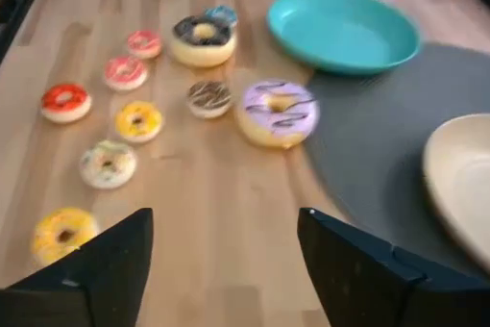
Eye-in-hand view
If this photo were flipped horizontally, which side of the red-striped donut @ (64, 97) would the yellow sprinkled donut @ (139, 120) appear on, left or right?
left

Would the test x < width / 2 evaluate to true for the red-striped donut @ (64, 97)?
yes

